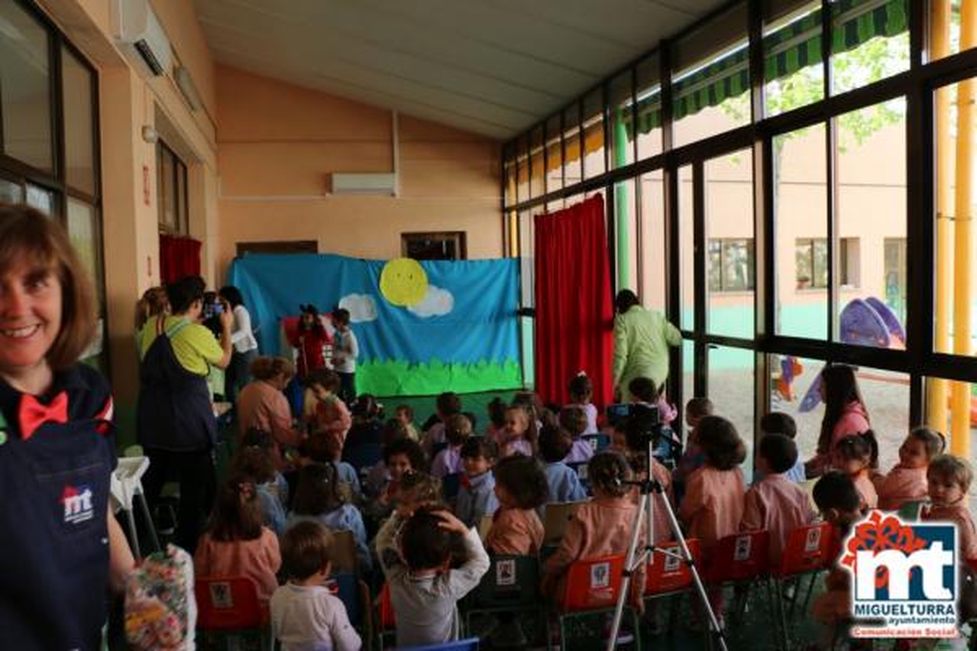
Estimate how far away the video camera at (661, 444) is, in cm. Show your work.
Endpoints: (608, 423), (682, 445)
Physical span ≈ 25.4 cm
Span in pixels = sqrt((682 - 608)^2 + (445 - 423)^2) = 77 px
Focal length ≈ 750 px
Distance = focal length * physical span / span in pixels = 750 * 25.4 / 77 = 247.4 cm
